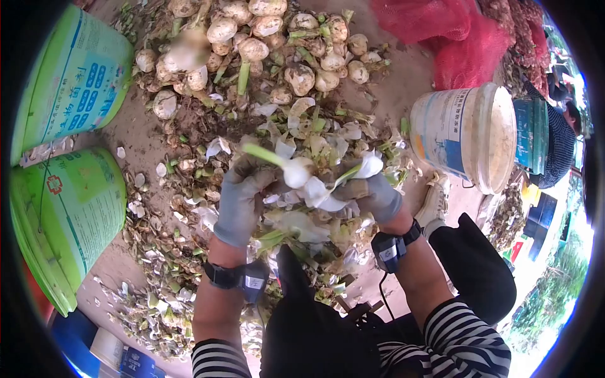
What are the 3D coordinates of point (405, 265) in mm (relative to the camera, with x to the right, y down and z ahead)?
(169, 140, 274)

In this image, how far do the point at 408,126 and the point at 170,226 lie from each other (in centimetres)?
68.7

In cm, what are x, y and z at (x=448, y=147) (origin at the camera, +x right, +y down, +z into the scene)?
(32.3, -7.9, 34.1)

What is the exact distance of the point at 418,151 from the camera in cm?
47.5

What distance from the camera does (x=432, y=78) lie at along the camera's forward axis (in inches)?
17.44

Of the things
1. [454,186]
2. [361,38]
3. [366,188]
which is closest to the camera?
[366,188]

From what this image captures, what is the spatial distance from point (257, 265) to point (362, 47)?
460 millimetres

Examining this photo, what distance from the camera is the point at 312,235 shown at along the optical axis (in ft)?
1.112

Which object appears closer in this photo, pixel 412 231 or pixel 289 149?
pixel 412 231

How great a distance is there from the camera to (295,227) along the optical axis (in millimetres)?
346

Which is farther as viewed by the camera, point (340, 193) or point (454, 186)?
point (454, 186)

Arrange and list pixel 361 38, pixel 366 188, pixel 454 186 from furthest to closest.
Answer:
pixel 454 186
pixel 361 38
pixel 366 188

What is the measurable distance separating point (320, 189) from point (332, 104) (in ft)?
0.829

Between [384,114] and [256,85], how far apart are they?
1.028ft

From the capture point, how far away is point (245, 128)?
370mm

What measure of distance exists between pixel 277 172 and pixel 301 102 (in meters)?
0.165

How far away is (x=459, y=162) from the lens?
12.76 inches

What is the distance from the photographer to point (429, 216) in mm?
502

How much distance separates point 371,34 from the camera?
1.243 ft

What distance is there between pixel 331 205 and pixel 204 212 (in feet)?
0.983

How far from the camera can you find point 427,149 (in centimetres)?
41.5

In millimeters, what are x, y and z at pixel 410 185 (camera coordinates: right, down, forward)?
(318, 8, 518)

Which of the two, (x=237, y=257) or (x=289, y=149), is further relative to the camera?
(x=289, y=149)
